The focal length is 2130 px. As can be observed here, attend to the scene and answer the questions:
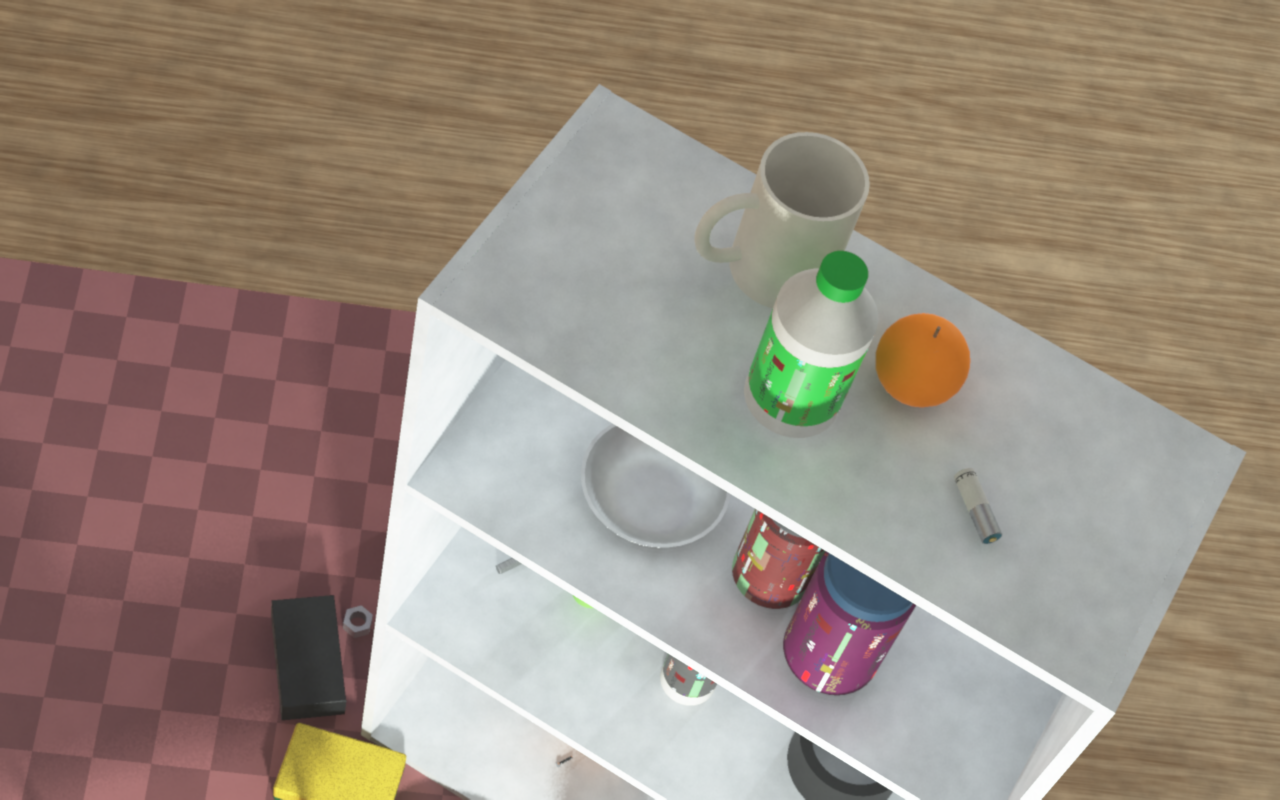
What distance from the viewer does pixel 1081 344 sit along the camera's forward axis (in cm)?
338.8

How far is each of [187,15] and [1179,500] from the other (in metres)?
2.402

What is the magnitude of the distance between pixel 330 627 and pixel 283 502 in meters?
0.164

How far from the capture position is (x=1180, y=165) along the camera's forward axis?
3626mm

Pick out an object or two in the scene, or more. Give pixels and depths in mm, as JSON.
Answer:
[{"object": "sponge", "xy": [337, 768], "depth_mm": 1974}, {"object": "bowl", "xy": [648, 492], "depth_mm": 1636}]

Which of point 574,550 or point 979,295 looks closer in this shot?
point 574,550

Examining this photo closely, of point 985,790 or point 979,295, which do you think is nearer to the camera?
point 985,790

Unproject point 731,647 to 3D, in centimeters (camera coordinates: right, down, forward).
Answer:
(6.8, 18.4, 158.2)

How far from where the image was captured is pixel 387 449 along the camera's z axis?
2.192 m

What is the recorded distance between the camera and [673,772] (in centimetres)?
178.2

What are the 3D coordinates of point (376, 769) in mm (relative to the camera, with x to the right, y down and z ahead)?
(-245, 344, 1979)

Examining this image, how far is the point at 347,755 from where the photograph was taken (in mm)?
1982

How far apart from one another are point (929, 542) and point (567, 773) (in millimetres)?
747

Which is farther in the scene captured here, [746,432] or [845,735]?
[845,735]

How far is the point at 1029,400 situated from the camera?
1448 millimetres

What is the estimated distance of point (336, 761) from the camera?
1977 mm

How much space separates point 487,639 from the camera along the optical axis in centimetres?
181.9

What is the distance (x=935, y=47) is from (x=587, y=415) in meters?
2.175
